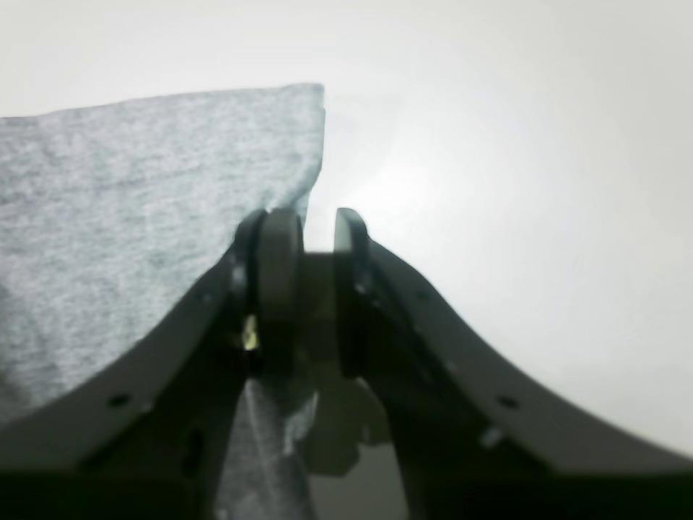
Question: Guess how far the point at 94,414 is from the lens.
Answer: 52mm

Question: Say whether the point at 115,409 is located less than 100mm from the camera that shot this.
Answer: yes

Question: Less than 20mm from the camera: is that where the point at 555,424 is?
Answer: no

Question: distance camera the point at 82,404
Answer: 54mm

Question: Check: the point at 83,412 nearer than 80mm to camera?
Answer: yes

